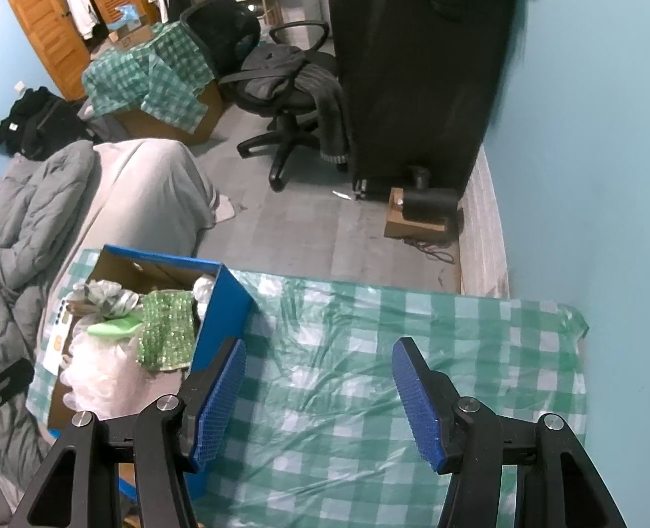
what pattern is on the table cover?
it has a green and white checkered pattern.
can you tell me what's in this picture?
it's a cluttered bedroom seen from above two black gripper arms with blue pads, with a table under a checkered plastic cover, an open box of cloth and plastic items, a bed and a black office chair.
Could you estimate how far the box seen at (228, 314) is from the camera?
Its depth is about 35.3 centimetres.
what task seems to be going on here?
probably moving items into or out of a box
